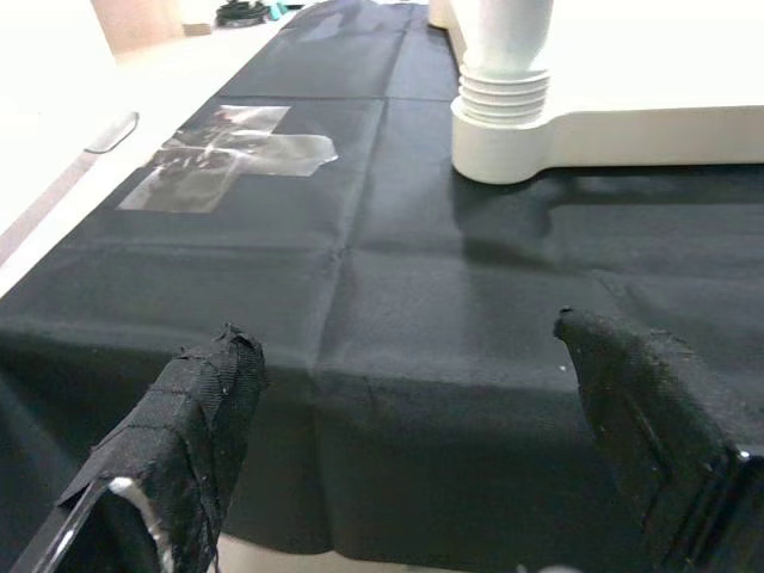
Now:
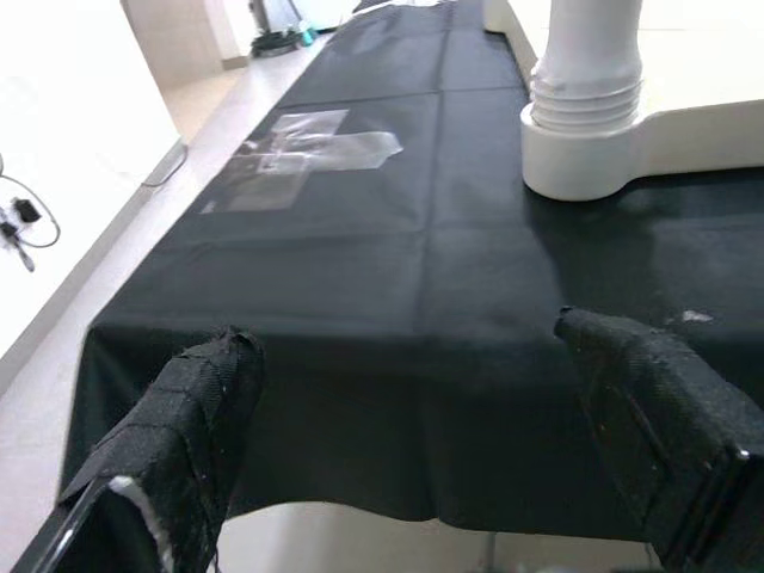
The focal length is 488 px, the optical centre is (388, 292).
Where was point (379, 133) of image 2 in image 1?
[316, 136]
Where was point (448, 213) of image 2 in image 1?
[370, 232]
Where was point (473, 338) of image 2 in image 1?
[373, 371]
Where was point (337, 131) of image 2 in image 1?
[274, 130]
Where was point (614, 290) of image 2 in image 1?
[516, 330]
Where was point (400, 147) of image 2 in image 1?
[335, 155]
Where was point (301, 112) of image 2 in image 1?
[241, 105]
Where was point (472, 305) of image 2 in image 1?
[377, 335]
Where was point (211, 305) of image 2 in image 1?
[111, 314]
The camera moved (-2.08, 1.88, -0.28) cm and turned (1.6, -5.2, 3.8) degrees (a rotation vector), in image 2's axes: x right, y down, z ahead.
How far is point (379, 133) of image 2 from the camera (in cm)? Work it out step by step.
In image 1: (316, 136)
Lens distortion: small
Without the rotation = (316, 136) rotated by (-1.6, 5.2, -3.8) degrees = (352, 156)
Disparity in x = 352 - 379 = -27 px
Pixels from centre = 352 - 388 = -36 px
Depth = (focal length * move right - pixels from centre * move ahead) / disparity = (488 * (-2.08) - (-36) * (-0.28)) / (-27) = (-1015.04 - 10.08) / (-27) = -1025.12 / (-27) = 38.0 cm
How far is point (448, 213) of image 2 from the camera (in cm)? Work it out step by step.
In image 1: (370, 232)
Lens distortion: small
Without the rotation = (370, 232) rotated by (-1.6, 5.2, -3.8) degrees = (411, 246)
Disparity in x = 411 - 448 = -37 px
Pixels from centre = 411 - 388 = 23 px
Depth = (focal length * move right - pixels from centre * move ahead) / disparity = (488 * (-2.08) - 23 * (-0.28)) / (-37) = (-1015.04 - (-6.44)) / (-37) = -1008.6 / (-37) = 27.3 cm
